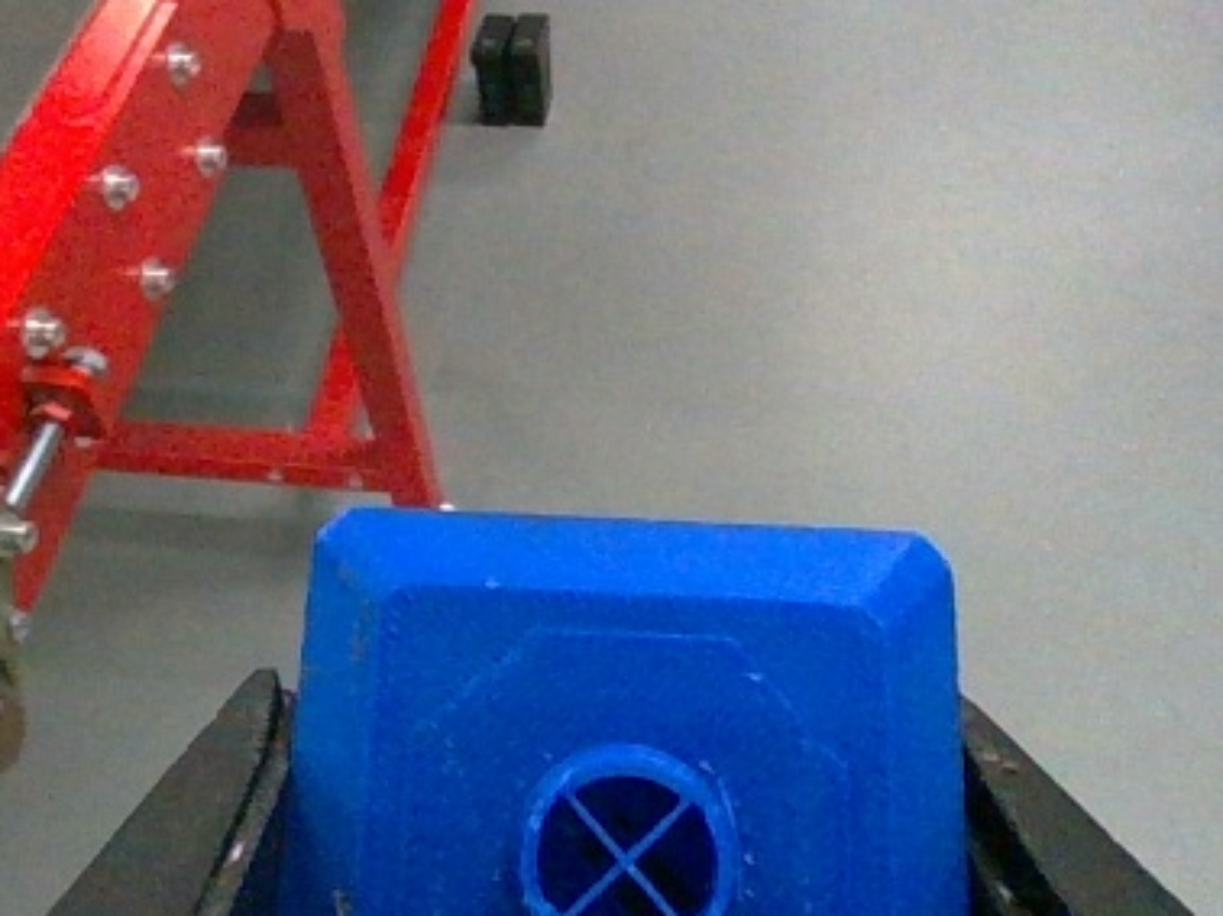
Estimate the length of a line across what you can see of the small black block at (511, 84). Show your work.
Actual size ≈ 15.1 cm
Endpoints: (511, 14), (511, 124)
Size in pixels = 124 - 14 = 110 px
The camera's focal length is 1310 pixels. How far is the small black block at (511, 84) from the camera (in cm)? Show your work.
Distance from the camera = focal length * actual size / size in pixels = 1310 * 15.1 / 110 = 179.8 cm
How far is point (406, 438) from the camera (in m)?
1.23
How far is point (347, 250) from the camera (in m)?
1.02
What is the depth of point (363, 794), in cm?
8.1
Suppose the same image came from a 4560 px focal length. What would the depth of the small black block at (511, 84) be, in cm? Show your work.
Distance from the camera = focal length * actual size / size in pixels = 4560 * 15.1 / 110 = 626.0 cm
